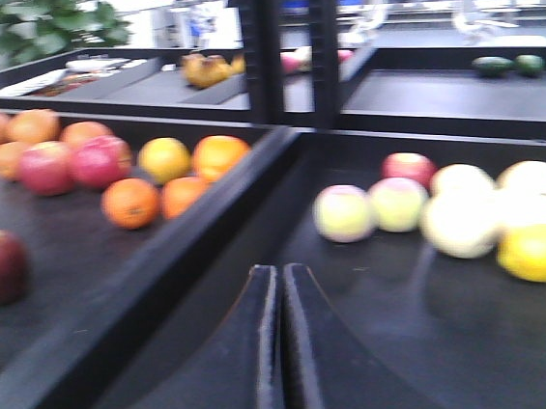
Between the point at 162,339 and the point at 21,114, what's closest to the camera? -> The point at 162,339.
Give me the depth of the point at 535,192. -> Maybe 620 millimetres.
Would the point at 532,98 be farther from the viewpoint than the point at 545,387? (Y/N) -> Y.
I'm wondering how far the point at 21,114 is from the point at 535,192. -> roughly 990 millimetres
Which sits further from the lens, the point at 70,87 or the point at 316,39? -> Farther: the point at 70,87
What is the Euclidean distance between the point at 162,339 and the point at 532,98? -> Around 1106 millimetres, point to point.
